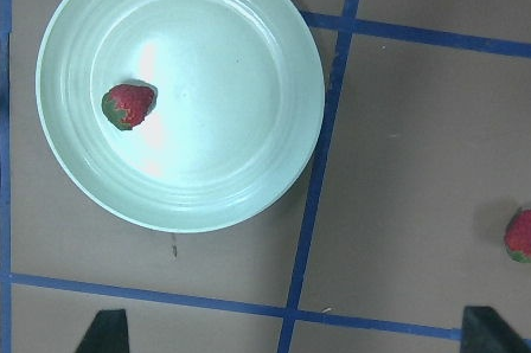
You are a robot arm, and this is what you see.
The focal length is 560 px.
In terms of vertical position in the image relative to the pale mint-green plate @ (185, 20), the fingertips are further down.
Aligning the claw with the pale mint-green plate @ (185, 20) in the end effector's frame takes 6.4 centimetres to the left and 10.3 centimetres up.
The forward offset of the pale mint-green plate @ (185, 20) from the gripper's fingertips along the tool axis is 24.7 centimetres.
